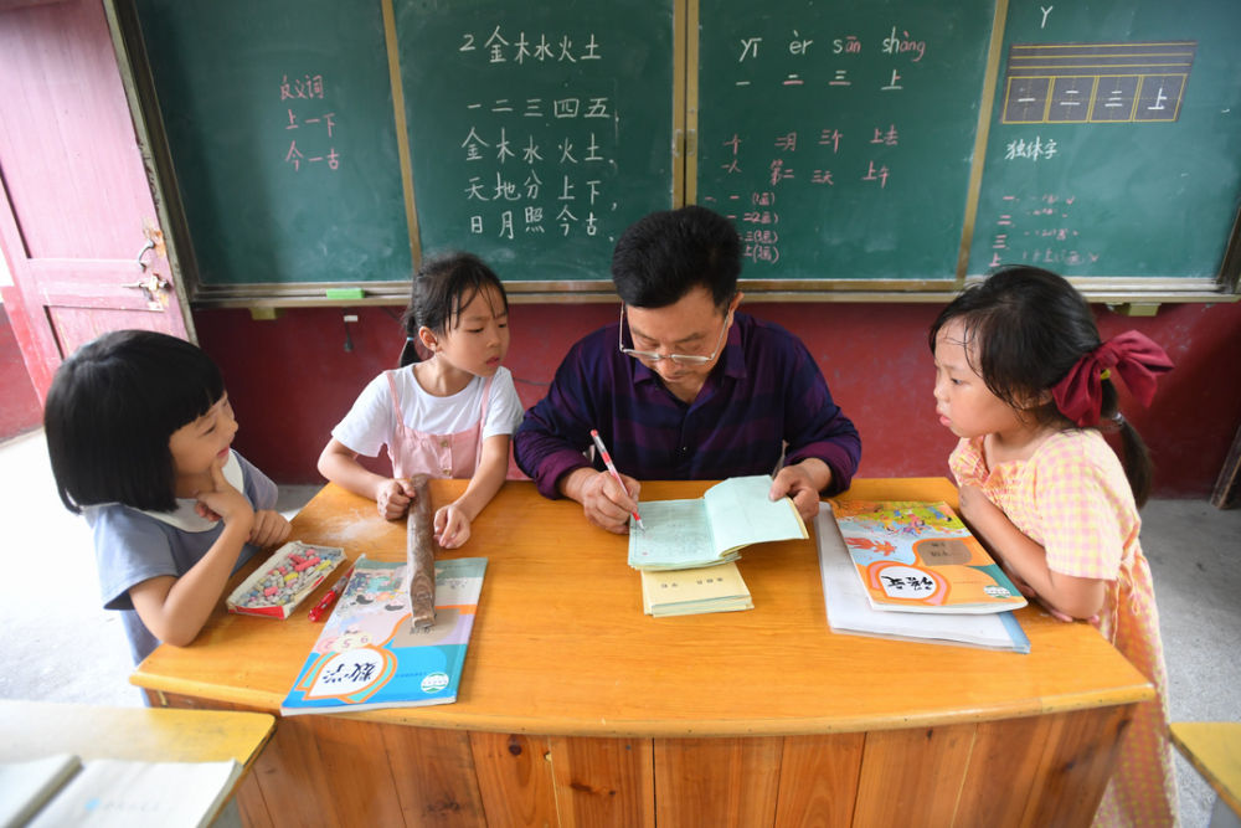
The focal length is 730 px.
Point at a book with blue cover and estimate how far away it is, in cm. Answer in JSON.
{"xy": [390, 642], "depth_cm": 79.0}
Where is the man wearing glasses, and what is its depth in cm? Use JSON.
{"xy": [685, 384], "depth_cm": 120.0}
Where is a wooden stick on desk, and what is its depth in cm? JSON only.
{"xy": [421, 556], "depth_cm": 88.5}
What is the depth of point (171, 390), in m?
0.84
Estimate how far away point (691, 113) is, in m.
1.78
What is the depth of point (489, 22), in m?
1.75
